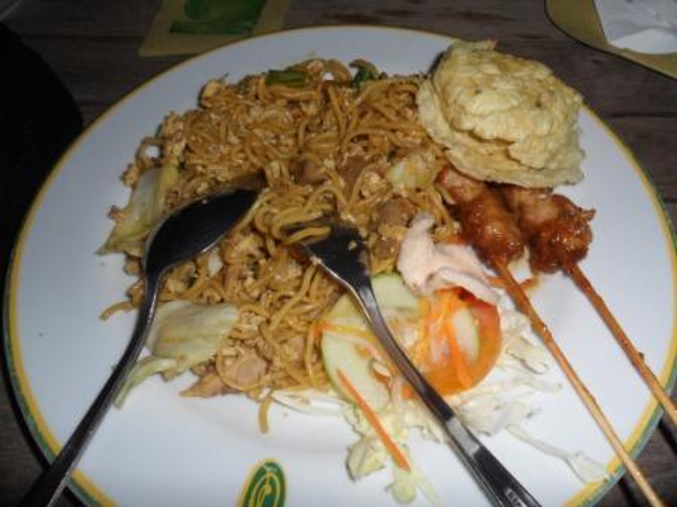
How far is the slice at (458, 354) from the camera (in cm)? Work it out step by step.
Edge pixels: (445, 321), (468, 388)
True span ~ 2.6 cm
Span in the image = sqrt((468 - 445)**2 + (388 - 321)**2) = 71 px
Focal length ~ 530 px
Distance = focal length * true span / span in the image = 530 * 2.6 / 71 = 19.4 cm
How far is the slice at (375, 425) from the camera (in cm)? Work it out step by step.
Edge pixels: (337, 374), (410, 471)
True span ~ 4.3 cm
Span in the image = sqrt((410 - 337)**2 + (471 - 374)**2) = 121 px
Distance = focal length * true span / span in the image = 530 * 4.3 / 121 = 18.8 cm
